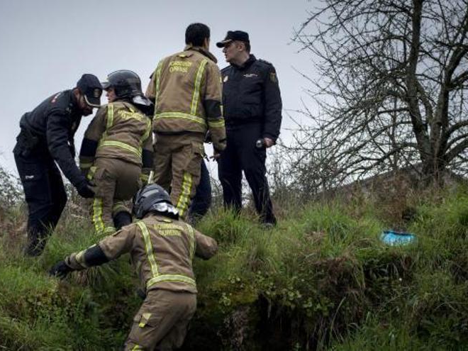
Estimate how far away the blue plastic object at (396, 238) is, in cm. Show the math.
Opposite edges: (381, 235), (414, 240)
Real size ≈ 36.7 cm
Size in the image = √((414 − 381)² + (240 − 235)²) = 33 px
Focal length ≈ 930 px
Depth = focal length × real size / size in the image = 930 × 36.7 / 33 = 1034.3 cm
